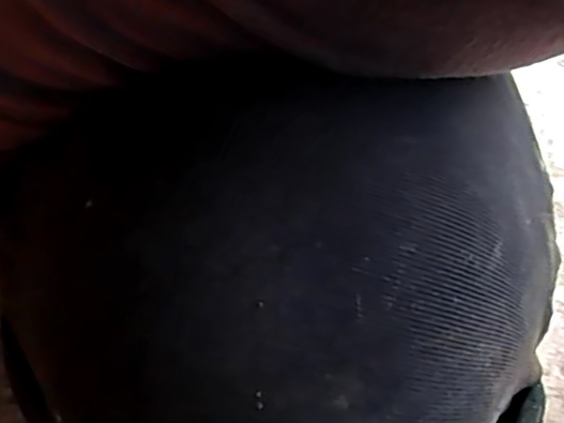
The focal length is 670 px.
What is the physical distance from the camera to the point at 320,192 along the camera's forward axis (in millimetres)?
124

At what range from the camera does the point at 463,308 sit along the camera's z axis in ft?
0.40

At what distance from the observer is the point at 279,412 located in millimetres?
114

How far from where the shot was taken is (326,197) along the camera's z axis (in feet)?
0.41

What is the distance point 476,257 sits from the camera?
12.8 cm

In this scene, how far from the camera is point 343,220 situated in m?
0.12

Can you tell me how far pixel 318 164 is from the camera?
129mm

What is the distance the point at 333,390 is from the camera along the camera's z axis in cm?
11.6
